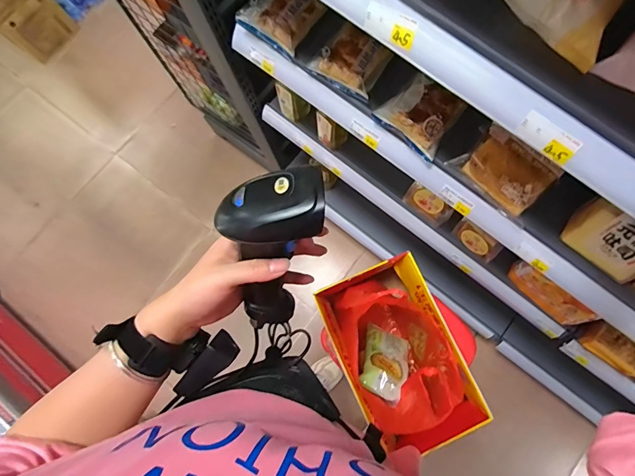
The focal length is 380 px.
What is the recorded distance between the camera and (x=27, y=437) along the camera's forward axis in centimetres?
32.8

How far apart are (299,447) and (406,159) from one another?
1.582 feet

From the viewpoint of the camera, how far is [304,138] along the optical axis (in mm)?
948

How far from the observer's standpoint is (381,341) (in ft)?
2.69

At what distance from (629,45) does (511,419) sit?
108.6cm

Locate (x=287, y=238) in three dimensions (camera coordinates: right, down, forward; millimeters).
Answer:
(-22, 1, 288)

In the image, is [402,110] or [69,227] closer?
[402,110]

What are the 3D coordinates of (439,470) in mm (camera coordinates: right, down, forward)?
(393, 738, 1171)

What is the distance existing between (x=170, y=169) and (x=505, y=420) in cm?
144.0

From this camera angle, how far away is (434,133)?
57.2cm

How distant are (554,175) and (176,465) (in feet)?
1.87

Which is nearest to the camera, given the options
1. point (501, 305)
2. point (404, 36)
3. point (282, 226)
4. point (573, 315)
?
point (282, 226)

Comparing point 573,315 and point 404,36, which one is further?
point 573,315

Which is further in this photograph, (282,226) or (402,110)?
(402,110)

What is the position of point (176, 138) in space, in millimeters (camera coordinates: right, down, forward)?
(-535, -383, 1500)

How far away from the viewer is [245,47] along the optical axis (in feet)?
2.24

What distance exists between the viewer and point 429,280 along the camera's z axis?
131.1cm

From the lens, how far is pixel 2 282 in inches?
57.97

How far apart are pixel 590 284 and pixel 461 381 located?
0.27 meters

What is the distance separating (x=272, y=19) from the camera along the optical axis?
0.62m

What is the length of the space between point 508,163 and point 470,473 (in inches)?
39.79

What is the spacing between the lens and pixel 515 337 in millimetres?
1141

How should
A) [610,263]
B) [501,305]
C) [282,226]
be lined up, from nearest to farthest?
[282,226]
[610,263]
[501,305]
